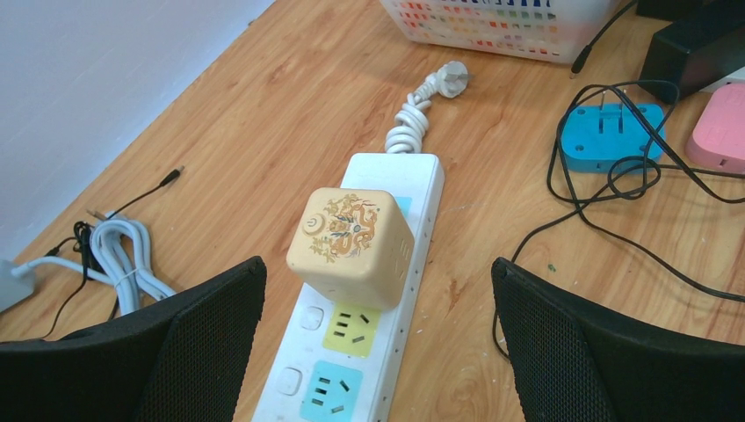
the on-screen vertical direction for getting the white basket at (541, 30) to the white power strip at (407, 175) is down
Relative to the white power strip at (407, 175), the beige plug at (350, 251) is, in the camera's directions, 0.037 meters to the left, 0.050 meters down and 0.090 meters back.
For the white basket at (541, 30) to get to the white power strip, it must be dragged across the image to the left.
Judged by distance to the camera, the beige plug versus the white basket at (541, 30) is closer.
